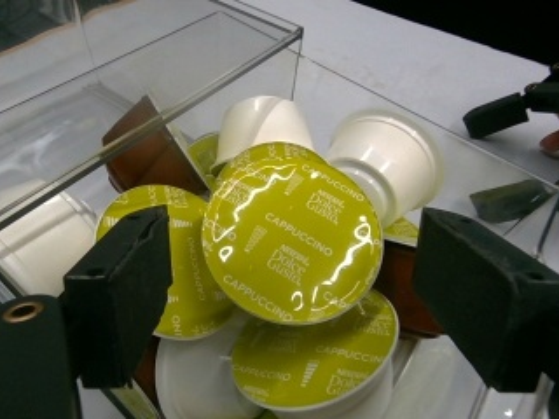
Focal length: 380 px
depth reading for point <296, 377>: 10.3 cm
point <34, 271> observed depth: 10.7 cm
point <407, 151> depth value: 15.5 cm
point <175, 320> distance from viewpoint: 10.3 cm
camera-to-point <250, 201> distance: 10.9 cm
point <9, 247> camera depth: 10.5 cm
